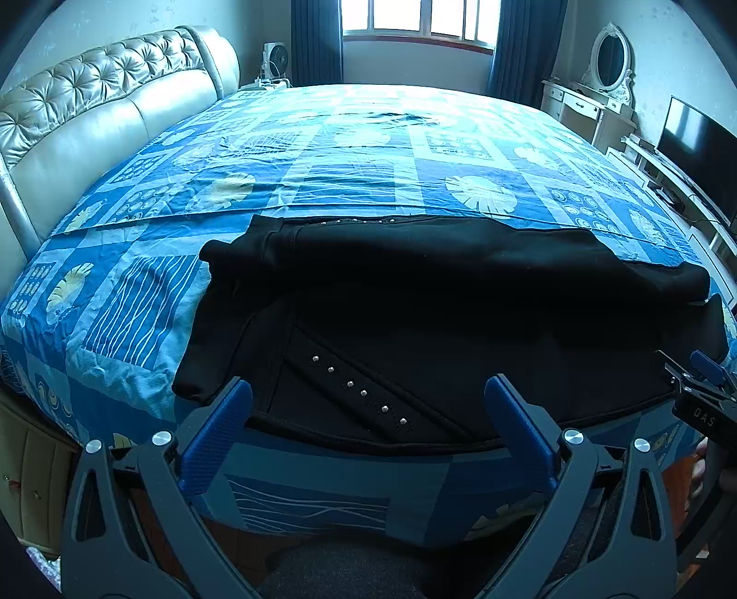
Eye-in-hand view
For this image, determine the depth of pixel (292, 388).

19.3 centimetres

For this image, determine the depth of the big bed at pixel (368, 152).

50.0 centimetres

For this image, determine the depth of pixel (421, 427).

17.6 centimetres

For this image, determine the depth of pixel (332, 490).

18.3 centimetres

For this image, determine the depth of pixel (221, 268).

25.7 centimetres

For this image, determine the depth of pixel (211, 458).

7.2 centimetres

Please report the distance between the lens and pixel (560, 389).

19.1 centimetres

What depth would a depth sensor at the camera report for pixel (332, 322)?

22.8 centimetres

